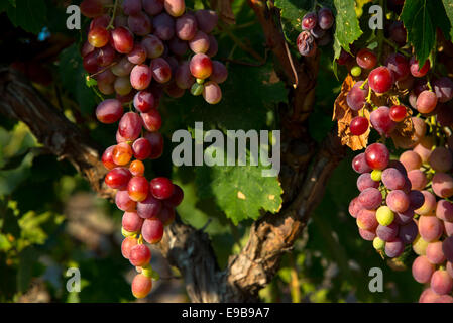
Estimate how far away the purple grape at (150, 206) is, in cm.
95.4
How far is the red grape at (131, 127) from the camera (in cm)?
96.3
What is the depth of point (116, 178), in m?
0.953
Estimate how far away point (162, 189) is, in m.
0.954
